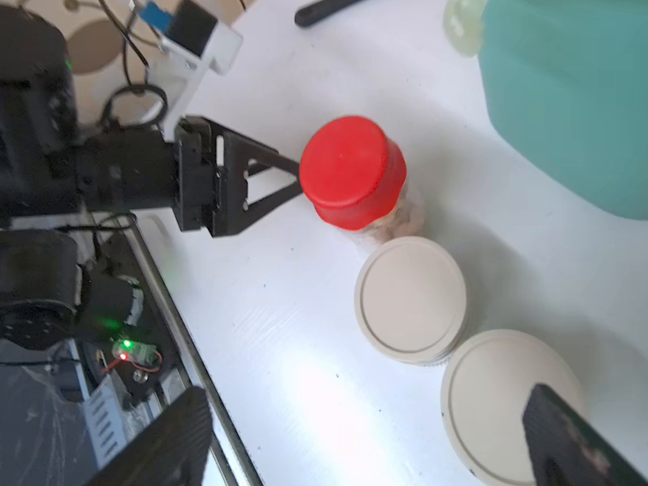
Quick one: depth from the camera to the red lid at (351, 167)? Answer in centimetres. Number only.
23.7
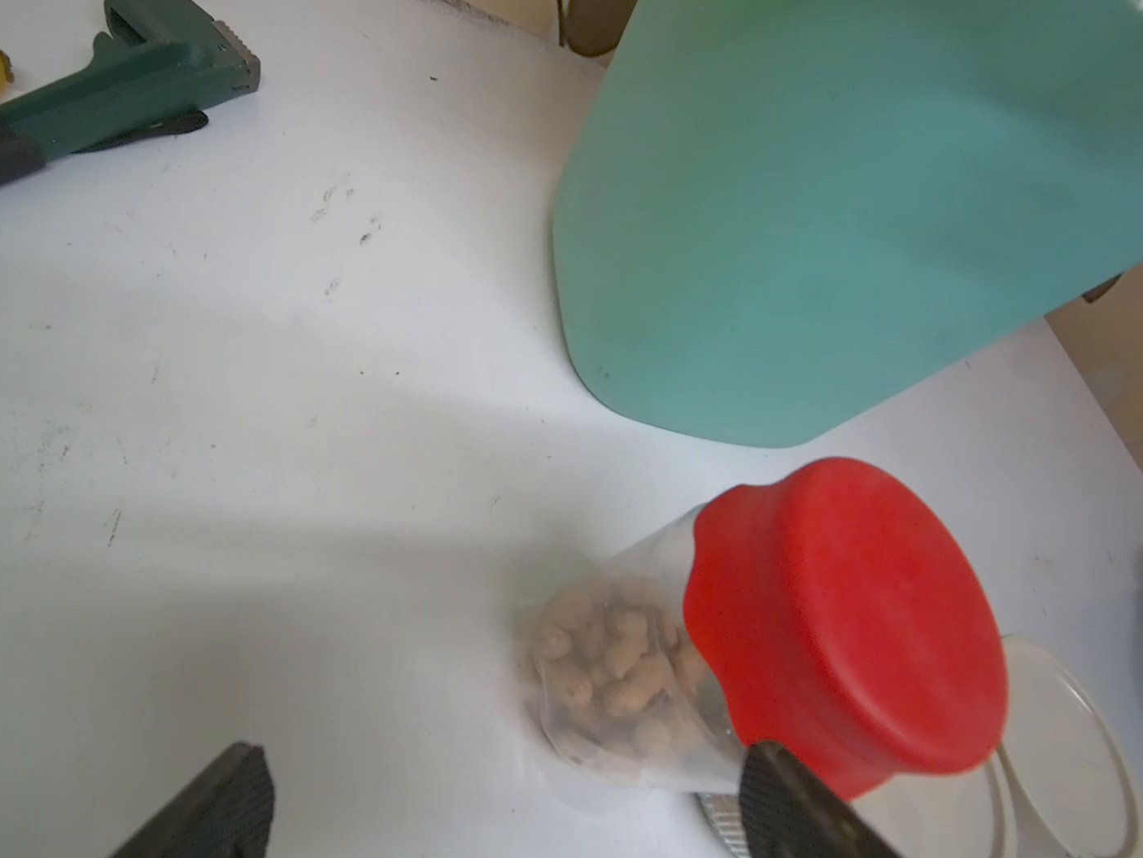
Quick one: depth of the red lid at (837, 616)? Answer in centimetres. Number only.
10.9
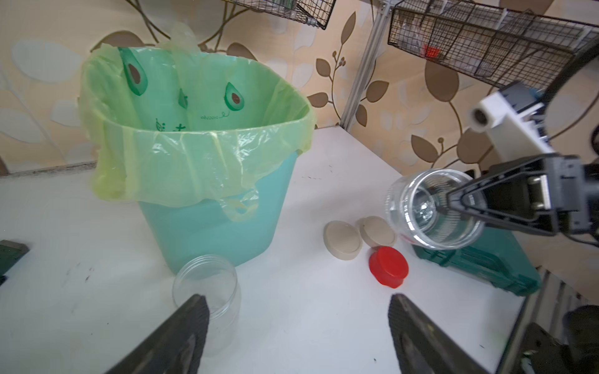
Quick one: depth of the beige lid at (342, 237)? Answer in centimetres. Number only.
43.9
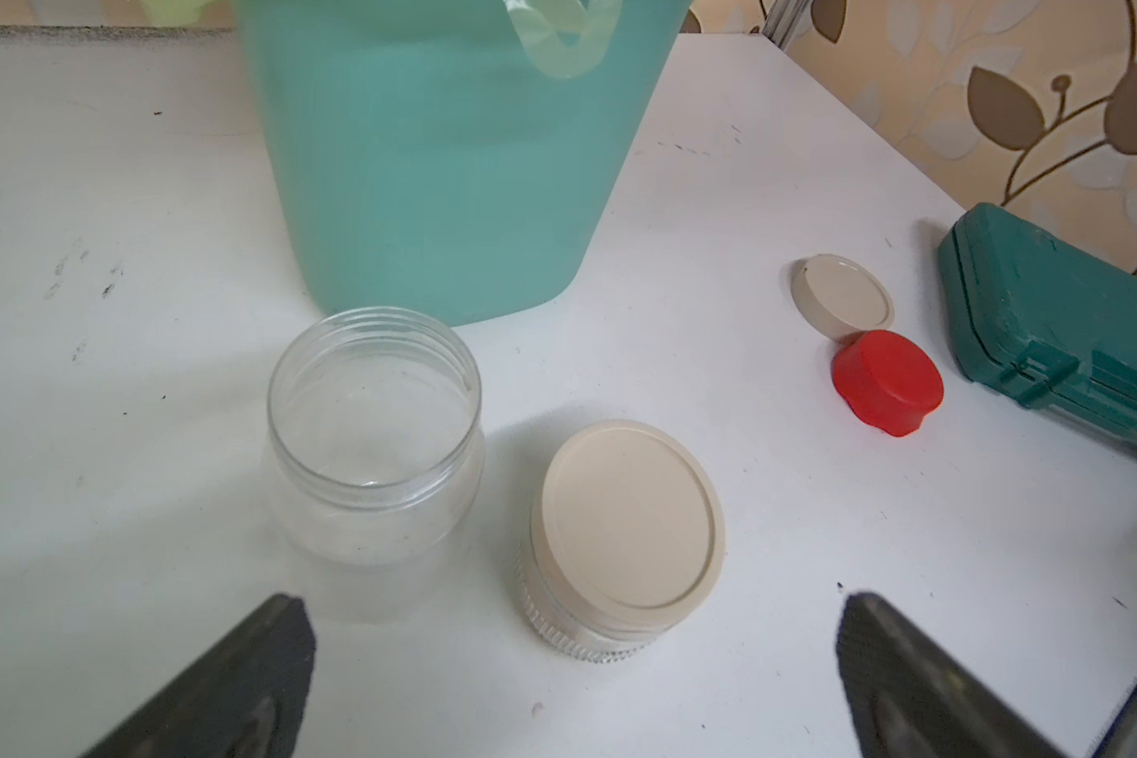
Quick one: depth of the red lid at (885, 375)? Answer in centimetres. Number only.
37.1
